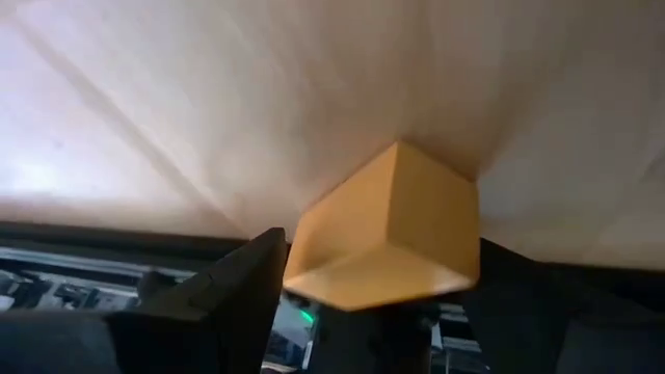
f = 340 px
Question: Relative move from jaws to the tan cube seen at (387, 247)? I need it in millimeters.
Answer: 2 mm right, 18 mm up and 30 mm back, gripper frame.

